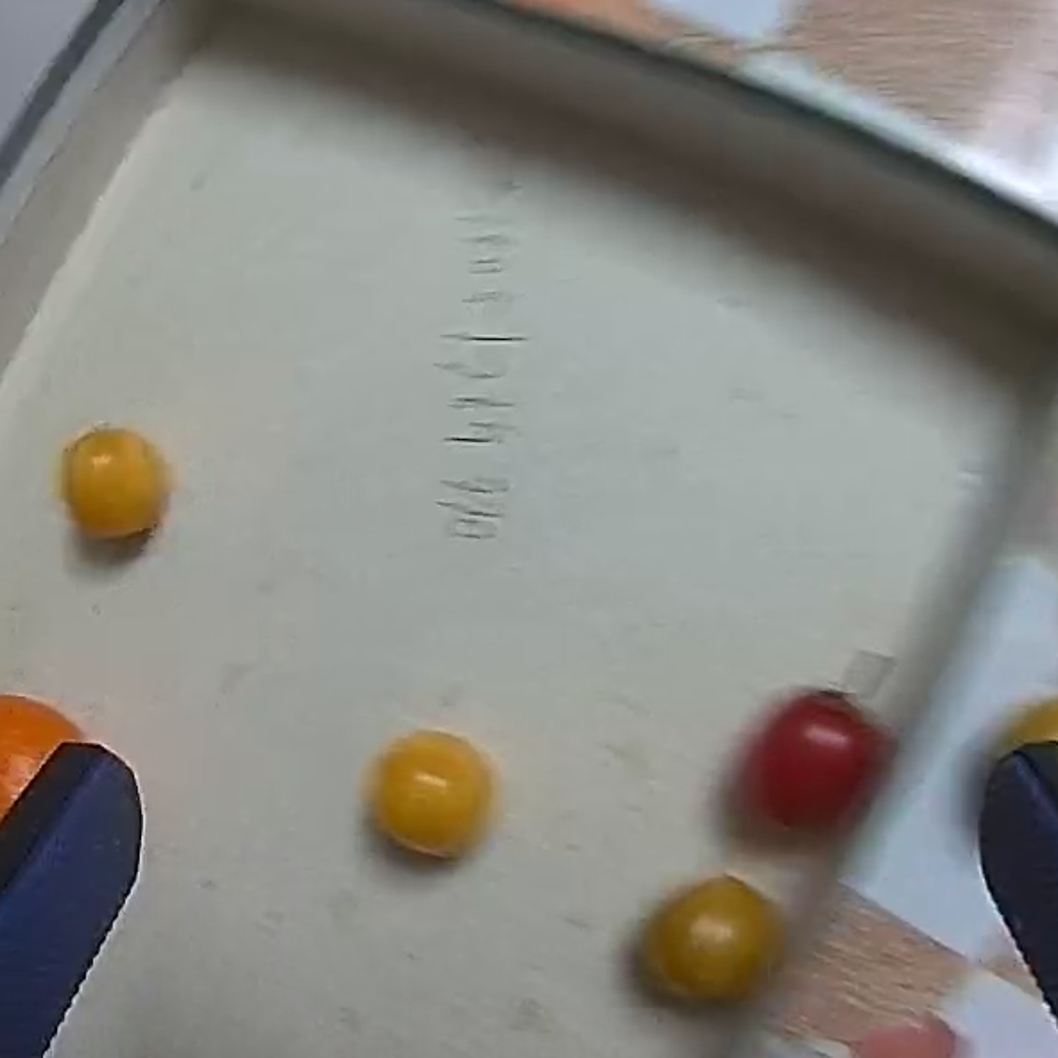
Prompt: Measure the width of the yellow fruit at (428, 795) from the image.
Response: 0.021 m

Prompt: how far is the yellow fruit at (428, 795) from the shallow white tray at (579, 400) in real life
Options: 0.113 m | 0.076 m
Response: 0.076 m

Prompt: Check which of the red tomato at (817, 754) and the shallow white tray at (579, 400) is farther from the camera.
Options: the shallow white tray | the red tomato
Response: the shallow white tray

